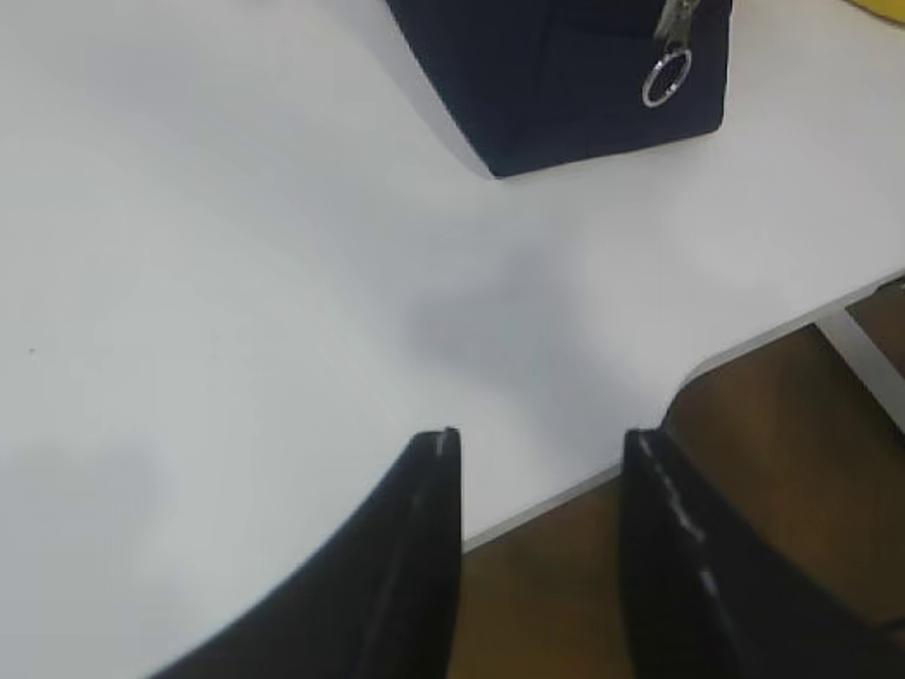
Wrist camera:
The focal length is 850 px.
Q: Determine the left-right offset of the bag located at [558, 6] from the fingertips. Round it. Spell it out.
A: Right one centimetre
Q: How much approach distance remains between the fingertips and the bag located at [558, 6]? Round it. Spell it out.
A: Twenty-seven centimetres
